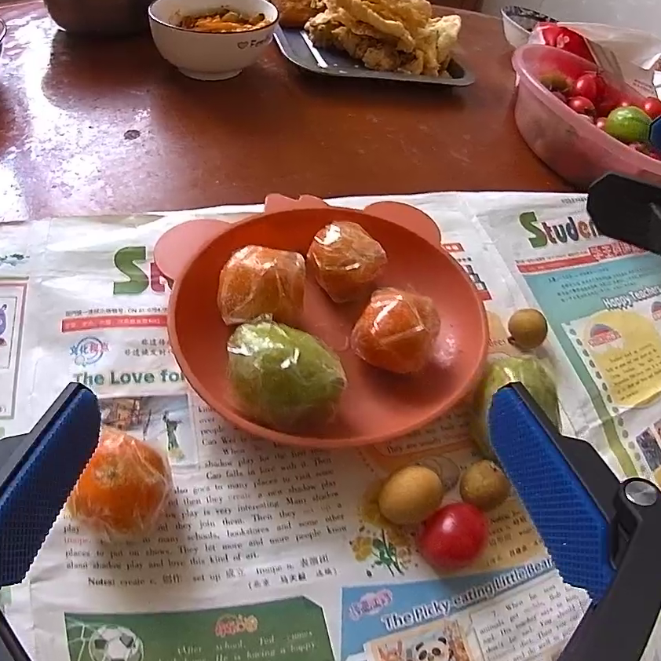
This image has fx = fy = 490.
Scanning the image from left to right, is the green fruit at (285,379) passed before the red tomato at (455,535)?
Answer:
Yes.
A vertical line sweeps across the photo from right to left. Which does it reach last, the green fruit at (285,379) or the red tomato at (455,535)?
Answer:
The green fruit.
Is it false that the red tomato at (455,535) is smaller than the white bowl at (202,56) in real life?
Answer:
No.
